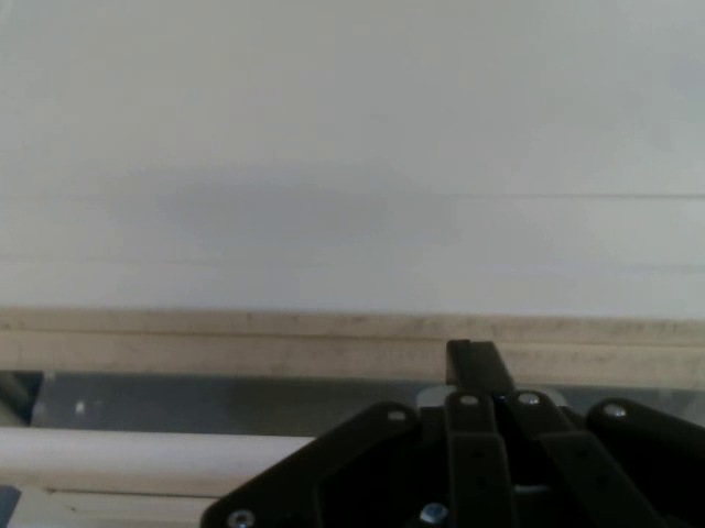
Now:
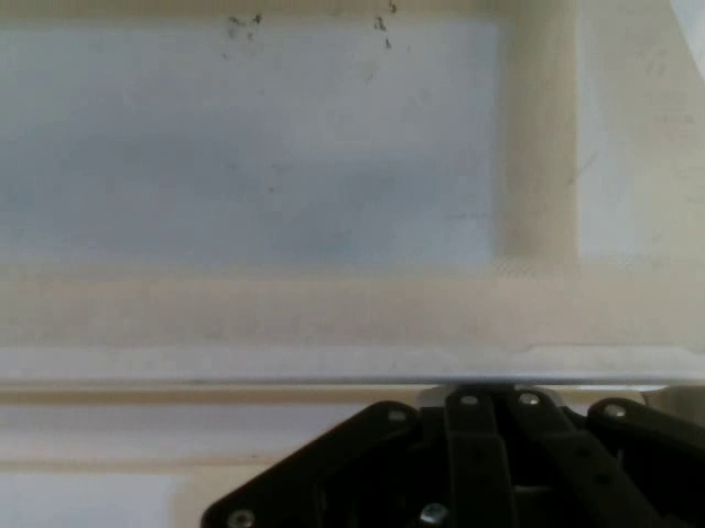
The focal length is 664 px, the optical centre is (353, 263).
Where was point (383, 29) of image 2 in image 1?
out of view
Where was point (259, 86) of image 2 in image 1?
out of view
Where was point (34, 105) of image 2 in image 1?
out of view
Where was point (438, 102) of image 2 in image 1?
out of view
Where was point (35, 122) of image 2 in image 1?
out of view
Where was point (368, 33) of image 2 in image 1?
out of view
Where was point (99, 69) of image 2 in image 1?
out of view
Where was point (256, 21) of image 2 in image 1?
out of view
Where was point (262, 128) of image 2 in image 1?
out of view
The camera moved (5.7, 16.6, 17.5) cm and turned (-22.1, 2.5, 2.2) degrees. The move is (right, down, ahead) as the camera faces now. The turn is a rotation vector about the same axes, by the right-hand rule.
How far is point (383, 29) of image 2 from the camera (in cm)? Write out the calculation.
In image 1: out of view, so can't triangulate
Depth by eye ≈ 33.7 cm
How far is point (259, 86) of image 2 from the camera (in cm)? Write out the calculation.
In image 1: out of view, so can't triangulate
Depth by eye ≈ 33.3 cm
